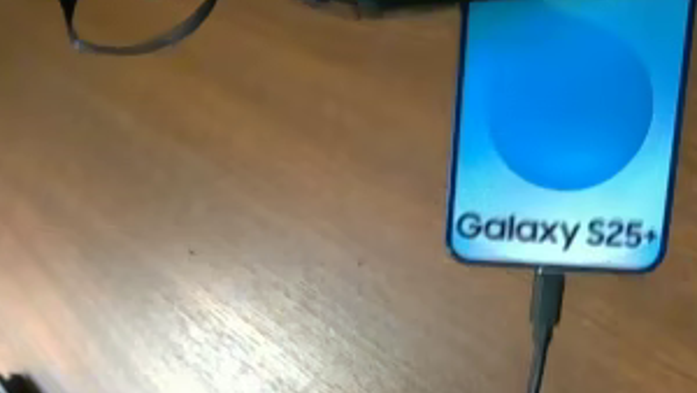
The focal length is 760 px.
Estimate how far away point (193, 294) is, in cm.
47.6
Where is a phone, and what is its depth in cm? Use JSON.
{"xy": [572, 54], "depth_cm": 24.6}
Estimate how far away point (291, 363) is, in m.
0.414
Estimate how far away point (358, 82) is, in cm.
42.3
